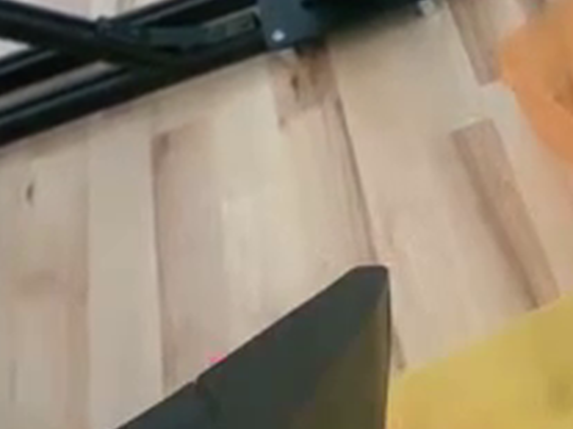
1. How far does the spot at pixel (x=458, y=222) lie from the point of view of this shot (millimetres)?
Roughly 532 mm.
2. Please verify whether the lens is less than 400 mm from the spot at pixel (x=394, y=117).
nope
3. depth from camera for the spot at pixel (x=519, y=131)
[millimetres]
About 552 mm from the camera.
